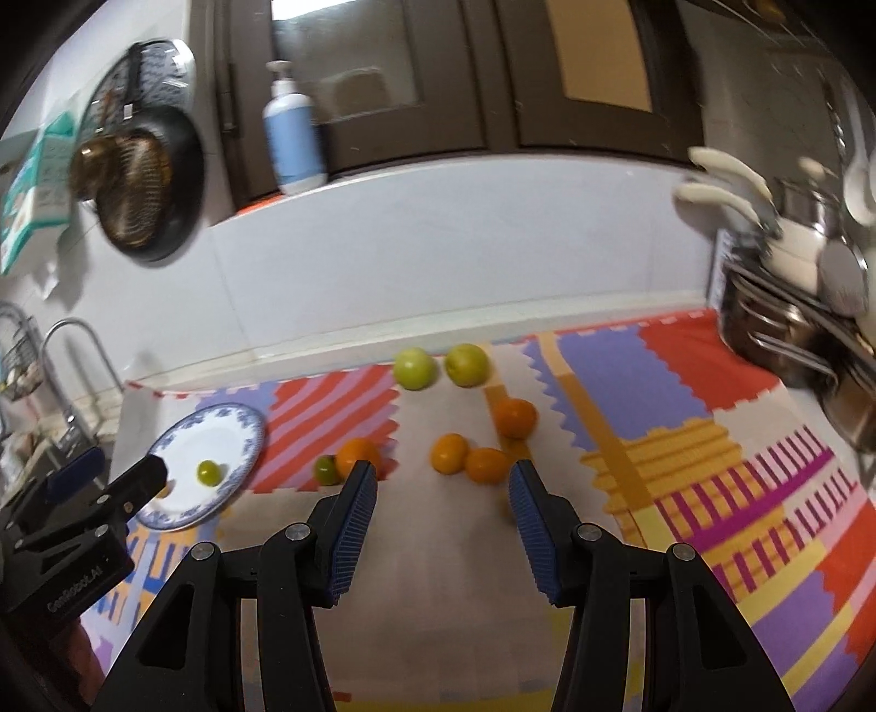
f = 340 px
Question: If you stood behind the camera looking the way it points, which hand would be on the side of the blue-rimmed plate at (226,434): right or left?
Answer: left

Question: If the blue-rimmed plate at (226,434) were pushed sideways toward the image's middle, would it go right or left?
Answer: right

